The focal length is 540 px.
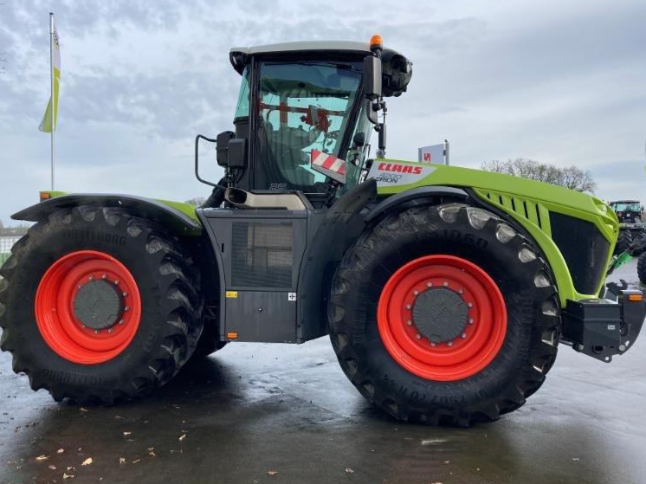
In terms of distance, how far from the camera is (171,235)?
4.38 m

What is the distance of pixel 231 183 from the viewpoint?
466 cm

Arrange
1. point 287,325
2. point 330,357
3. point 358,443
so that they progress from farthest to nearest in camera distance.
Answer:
1. point 330,357
2. point 287,325
3. point 358,443

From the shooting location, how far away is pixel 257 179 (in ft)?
15.1

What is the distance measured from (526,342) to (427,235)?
959mm

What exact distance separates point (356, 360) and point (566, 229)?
6.26 ft

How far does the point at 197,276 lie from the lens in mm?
4333

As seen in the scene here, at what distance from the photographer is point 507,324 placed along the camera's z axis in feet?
12.2

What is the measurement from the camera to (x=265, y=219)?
14.1 feet

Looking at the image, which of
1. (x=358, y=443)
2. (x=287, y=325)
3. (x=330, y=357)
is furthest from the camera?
(x=330, y=357)

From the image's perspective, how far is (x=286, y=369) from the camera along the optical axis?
18.1 feet

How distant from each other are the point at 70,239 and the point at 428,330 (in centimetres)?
281

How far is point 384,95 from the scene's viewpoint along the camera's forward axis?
15.5 feet

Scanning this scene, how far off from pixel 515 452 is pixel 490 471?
37cm

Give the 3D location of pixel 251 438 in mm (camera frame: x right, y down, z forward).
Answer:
(-471, 1293, 3578)

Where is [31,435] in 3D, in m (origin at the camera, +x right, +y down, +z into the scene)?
(-1.96, 1.30, 3.62)

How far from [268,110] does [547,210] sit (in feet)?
7.79

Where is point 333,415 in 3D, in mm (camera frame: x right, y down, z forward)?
(80, 1288, 4056)

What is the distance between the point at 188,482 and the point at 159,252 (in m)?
1.75

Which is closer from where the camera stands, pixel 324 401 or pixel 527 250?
pixel 527 250

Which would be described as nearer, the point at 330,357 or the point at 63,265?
the point at 63,265

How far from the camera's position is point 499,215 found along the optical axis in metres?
4.04
